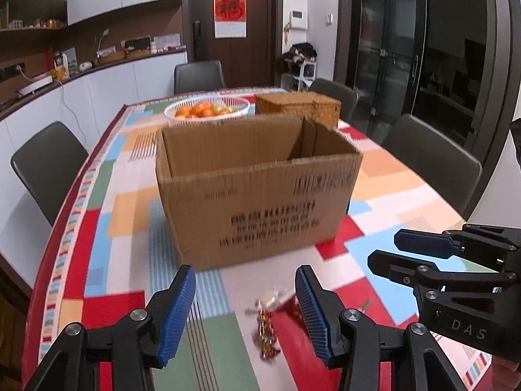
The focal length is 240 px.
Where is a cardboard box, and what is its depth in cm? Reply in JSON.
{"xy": [253, 187], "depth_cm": 23.4}
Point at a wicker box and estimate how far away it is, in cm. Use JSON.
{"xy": [323, 108], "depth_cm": 65.5}
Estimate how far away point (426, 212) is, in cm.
39.8
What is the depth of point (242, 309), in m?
0.269
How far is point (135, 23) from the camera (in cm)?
145.1
